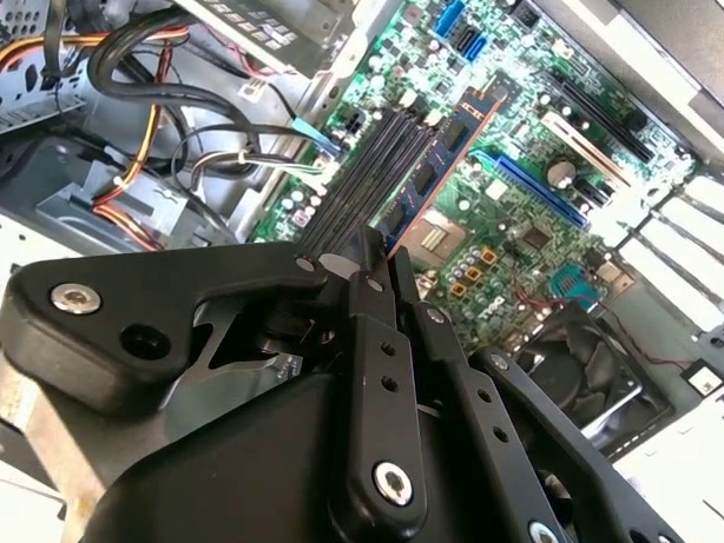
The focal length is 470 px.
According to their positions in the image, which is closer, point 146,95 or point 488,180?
point 146,95

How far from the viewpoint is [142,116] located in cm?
32.0

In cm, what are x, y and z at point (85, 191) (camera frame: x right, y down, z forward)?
(-18.1, -5.2, 30.0)

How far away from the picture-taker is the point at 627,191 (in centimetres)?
35.0

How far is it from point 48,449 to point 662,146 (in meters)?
0.394

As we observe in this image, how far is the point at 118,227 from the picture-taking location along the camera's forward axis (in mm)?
313

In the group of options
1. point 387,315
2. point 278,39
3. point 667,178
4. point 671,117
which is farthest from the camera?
point 667,178

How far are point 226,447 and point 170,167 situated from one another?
0.303 meters

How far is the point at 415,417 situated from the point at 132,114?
32.6 centimetres

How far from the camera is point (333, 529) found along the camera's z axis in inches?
2.34

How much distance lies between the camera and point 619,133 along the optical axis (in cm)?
32.1

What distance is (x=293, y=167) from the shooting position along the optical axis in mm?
294

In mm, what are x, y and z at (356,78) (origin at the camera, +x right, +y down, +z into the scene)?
(-4, -129, 310)

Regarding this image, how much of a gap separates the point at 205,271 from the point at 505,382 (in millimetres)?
71

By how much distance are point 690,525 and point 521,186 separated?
530mm

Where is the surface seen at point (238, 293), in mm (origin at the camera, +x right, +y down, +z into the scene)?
(-24, 4, 91)

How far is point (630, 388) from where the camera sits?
0.871ft

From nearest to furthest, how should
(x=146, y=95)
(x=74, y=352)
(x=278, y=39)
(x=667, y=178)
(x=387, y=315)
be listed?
(x=74, y=352) < (x=387, y=315) < (x=278, y=39) < (x=146, y=95) < (x=667, y=178)

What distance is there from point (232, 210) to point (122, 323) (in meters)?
0.309

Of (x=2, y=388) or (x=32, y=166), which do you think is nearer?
(x=2, y=388)

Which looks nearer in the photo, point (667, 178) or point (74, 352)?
point (74, 352)

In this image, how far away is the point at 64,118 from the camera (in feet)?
0.956

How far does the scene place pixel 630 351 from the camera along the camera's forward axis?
0.311 metres
